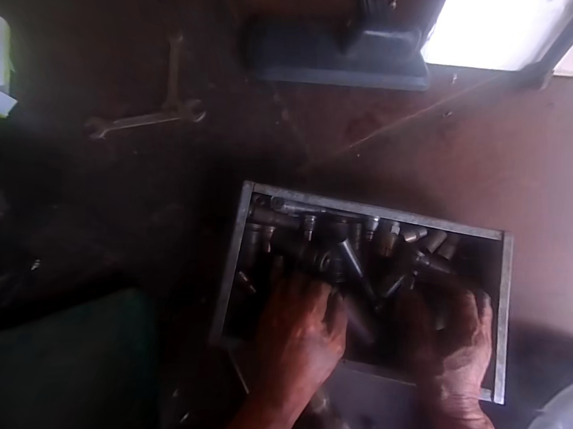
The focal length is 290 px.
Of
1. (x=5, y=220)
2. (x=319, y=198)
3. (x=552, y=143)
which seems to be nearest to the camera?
(x=319, y=198)

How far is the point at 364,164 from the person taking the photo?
1.457 feet

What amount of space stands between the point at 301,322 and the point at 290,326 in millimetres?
13

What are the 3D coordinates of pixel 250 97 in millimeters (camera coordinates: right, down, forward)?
(-56, -183, 445)

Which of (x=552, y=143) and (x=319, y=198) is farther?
(x=552, y=143)

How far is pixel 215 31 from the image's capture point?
452 mm

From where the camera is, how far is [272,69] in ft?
1.399

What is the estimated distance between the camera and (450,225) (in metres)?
0.355

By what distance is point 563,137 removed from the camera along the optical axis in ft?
1.486

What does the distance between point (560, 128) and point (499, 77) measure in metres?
0.126

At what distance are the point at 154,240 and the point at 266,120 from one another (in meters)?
0.246

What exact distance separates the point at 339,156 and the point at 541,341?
16.27 inches

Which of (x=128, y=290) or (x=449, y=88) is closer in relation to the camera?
(x=128, y=290)

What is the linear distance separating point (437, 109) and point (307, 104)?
20.6cm

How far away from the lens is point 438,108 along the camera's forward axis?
454 millimetres

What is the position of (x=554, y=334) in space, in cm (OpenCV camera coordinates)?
(40.2, 18.1, 42.9)

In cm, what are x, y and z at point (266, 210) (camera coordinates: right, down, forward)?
(-2.9, -0.6, 41.0)

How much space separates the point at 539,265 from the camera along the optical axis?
1.450 ft

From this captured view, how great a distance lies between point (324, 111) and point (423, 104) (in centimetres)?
15.6

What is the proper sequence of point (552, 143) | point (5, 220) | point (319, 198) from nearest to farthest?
point (319, 198) < point (5, 220) < point (552, 143)

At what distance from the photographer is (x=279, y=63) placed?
1.396 ft

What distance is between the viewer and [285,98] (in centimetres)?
45.1

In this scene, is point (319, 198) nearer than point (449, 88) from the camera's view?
Yes
